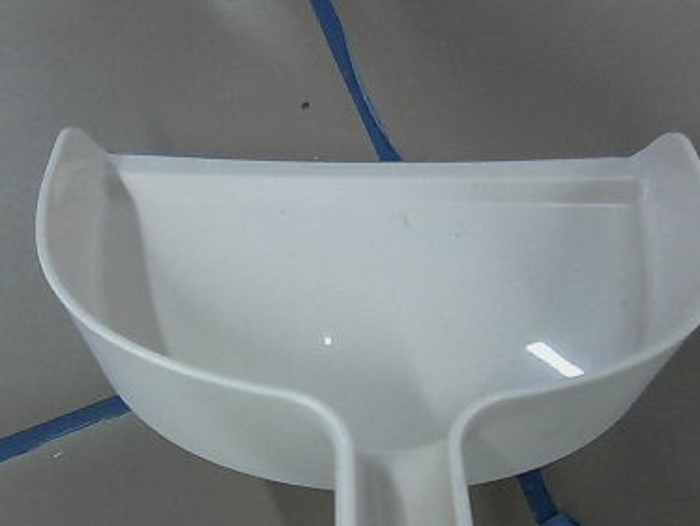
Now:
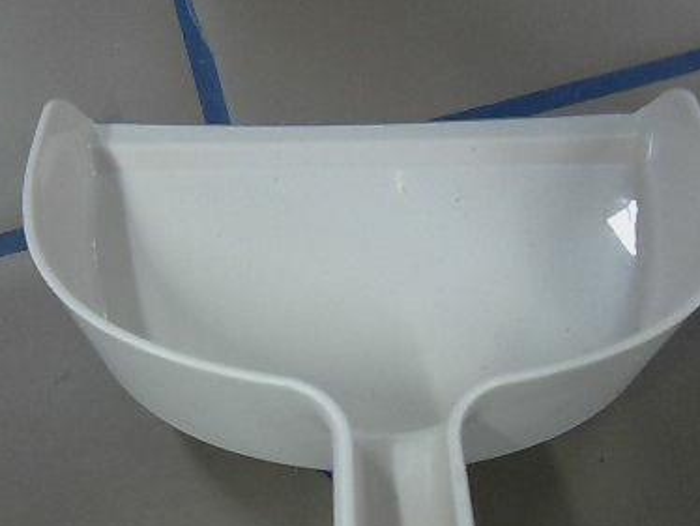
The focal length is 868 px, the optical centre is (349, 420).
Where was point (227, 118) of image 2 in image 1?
hidden
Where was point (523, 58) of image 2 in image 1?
hidden
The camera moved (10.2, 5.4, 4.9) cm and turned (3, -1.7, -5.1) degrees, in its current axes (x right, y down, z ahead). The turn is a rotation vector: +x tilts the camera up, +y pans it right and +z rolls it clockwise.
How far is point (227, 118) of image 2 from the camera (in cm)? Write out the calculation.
In image 1: hidden, so can't triangulate
Estimated depth ≈ 35.3 cm
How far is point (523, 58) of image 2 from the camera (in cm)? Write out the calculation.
In image 1: hidden, so can't triangulate
Estimated depth ≈ 35.8 cm
